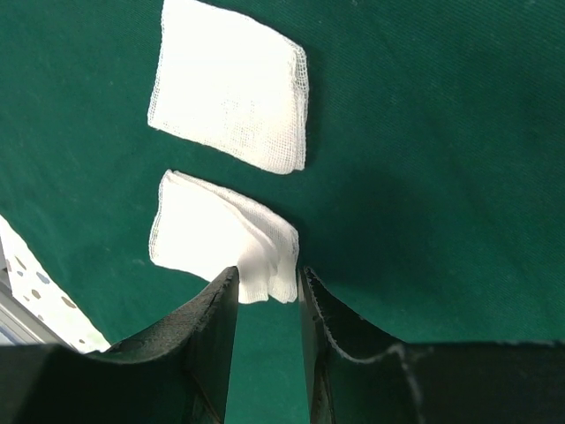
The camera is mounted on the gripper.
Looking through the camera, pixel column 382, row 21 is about 96mm away.
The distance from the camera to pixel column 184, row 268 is 188mm.
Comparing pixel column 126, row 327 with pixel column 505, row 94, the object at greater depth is pixel column 126, row 327.
